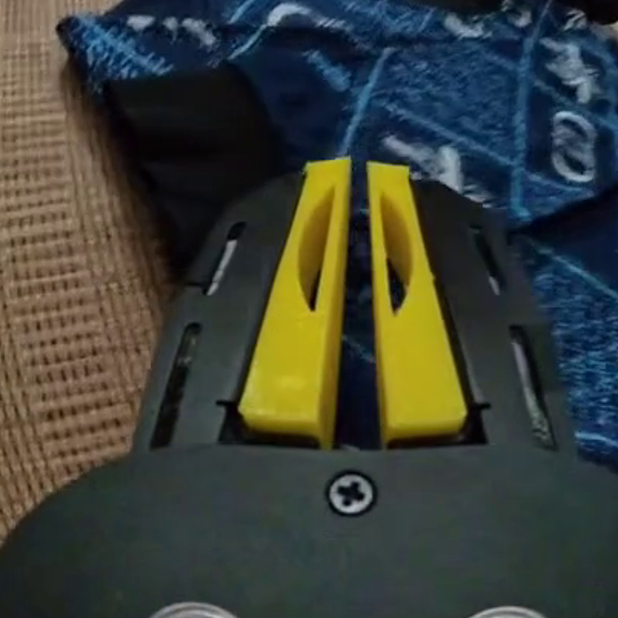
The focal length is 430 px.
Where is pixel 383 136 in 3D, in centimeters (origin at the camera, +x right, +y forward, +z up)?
(4.5, 24.5, 10.4)

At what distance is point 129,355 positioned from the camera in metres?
0.186

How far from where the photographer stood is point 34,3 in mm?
200

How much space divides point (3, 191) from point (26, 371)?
0.278 ft

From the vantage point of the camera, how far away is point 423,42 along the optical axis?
28.4 centimetres

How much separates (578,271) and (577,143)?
12.5cm

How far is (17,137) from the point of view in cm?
18.6

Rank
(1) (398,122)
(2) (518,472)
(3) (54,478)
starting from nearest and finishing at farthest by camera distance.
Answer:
1. (2) (518,472)
2. (3) (54,478)
3. (1) (398,122)

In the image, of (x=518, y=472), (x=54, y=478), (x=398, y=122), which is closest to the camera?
(x=518, y=472)

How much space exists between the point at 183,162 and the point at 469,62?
254 millimetres

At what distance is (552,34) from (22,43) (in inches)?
19.72

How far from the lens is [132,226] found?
199 mm

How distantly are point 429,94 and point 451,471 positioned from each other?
0.916ft

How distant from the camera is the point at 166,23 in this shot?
0.208m

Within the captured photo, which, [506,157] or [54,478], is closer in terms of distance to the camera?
[54,478]

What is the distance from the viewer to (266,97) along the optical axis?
0.711 ft

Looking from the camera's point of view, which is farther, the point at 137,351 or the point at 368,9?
the point at 368,9

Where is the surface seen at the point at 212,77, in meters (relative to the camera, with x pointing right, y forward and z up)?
(-0.055, 0.205, 0.118)

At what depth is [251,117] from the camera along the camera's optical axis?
209 millimetres

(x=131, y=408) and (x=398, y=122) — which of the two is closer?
(x=131, y=408)

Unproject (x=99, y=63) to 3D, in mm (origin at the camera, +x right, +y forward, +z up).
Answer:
(-114, 187, 117)

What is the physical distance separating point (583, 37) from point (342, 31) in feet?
1.179

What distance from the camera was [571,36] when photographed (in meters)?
0.372
